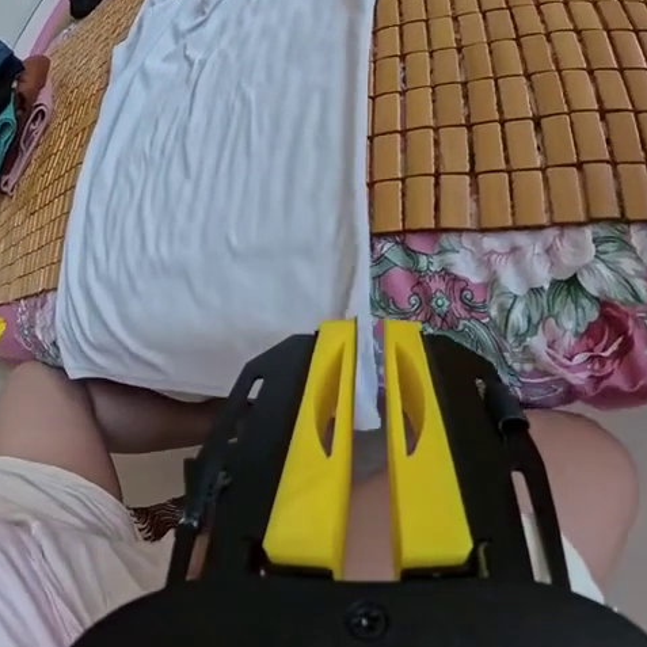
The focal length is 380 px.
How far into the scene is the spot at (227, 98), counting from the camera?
I'd say 0.333 metres.
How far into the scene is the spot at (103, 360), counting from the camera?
I'd say 0.392 metres.
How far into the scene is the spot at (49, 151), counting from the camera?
I'd say 0.568 metres.
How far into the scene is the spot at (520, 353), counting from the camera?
I'd say 0.210 metres.
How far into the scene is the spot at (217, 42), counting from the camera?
I'd say 0.363 metres.
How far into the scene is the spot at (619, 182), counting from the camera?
I'd say 0.176 metres.
